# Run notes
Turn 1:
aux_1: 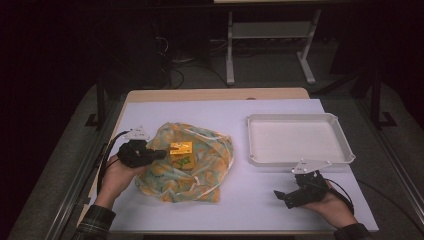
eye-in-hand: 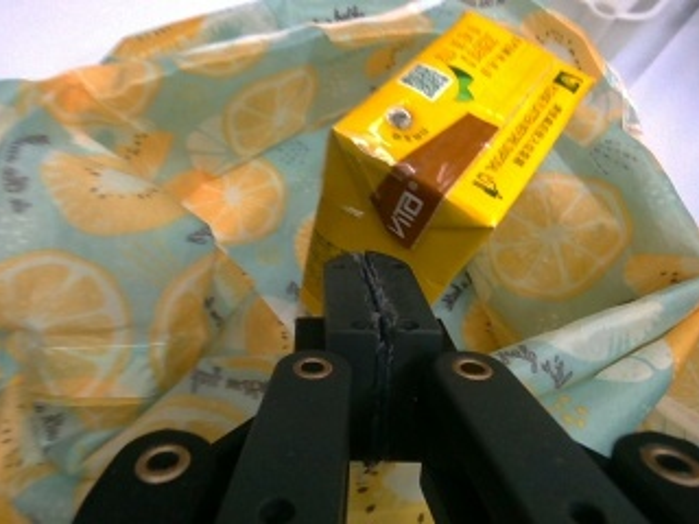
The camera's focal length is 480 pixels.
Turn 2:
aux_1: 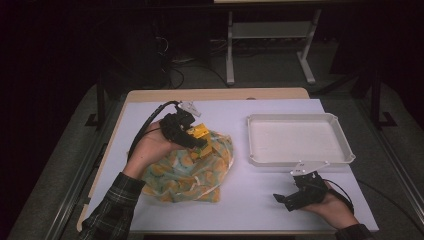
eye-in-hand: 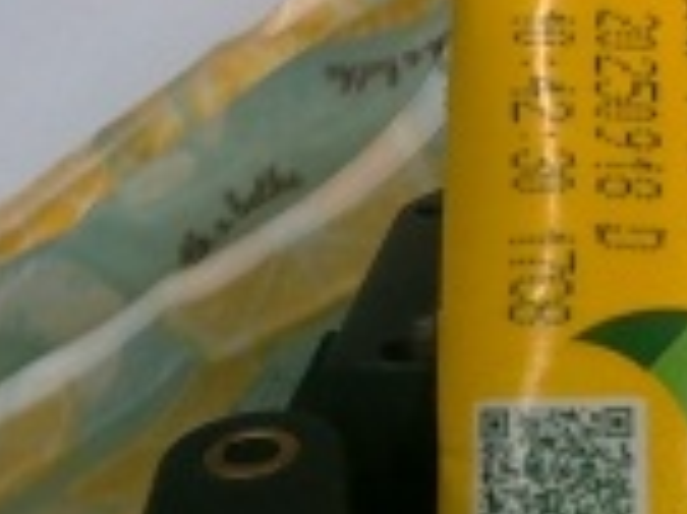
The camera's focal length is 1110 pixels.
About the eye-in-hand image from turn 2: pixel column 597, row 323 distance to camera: 2.7 inches
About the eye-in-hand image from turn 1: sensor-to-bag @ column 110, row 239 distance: 5.2 inches
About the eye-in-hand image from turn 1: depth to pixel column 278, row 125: 8.1 inches
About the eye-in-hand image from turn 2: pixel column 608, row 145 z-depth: 2.8 inches
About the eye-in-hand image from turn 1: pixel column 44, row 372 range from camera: 4.6 inches
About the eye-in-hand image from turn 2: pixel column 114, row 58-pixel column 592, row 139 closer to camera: Pixel column 592, row 139
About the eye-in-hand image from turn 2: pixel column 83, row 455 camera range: 7.8 inches
